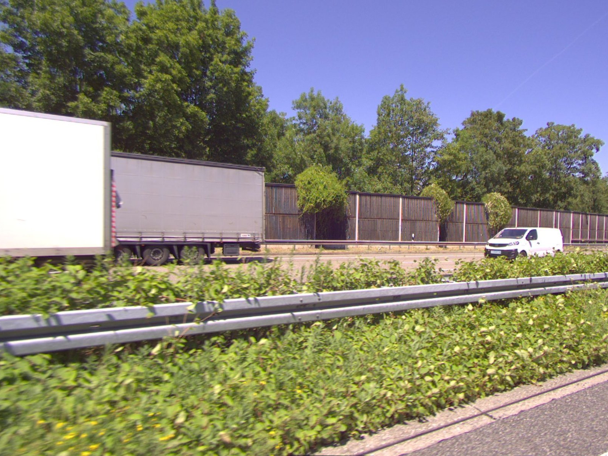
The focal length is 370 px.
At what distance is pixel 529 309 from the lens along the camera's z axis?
5.24 meters

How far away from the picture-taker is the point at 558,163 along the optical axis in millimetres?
44857

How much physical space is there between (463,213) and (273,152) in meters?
18.8

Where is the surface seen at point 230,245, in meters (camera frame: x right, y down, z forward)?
(-1.57, 0.36, 8.14)

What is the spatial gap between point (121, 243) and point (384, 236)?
24920 mm

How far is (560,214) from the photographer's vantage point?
1654 inches

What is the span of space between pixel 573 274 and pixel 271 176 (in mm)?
12171

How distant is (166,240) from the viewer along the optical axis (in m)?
7.60

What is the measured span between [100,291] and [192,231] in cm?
440

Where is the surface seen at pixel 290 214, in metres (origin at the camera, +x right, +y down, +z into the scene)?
(-0.57, -0.58, 17.02)

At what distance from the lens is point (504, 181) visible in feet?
129

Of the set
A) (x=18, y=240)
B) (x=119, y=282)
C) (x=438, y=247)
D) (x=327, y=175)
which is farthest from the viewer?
(x=438, y=247)

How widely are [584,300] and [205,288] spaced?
564cm

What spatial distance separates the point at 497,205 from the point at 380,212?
13.3m

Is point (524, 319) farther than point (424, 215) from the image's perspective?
No

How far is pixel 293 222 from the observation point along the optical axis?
16972 mm

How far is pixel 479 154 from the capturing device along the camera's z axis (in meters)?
37.4

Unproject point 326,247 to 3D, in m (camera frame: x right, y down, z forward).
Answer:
(1.63, 1.31, 25.95)

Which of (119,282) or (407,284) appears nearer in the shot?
(119,282)

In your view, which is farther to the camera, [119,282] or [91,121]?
[91,121]

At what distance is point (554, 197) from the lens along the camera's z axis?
47.8 m

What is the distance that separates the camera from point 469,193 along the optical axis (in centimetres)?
3676

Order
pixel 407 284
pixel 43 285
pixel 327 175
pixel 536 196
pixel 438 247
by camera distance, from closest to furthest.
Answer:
pixel 43 285 → pixel 407 284 → pixel 327 175 → pixel 438 247 → pixel 536 196
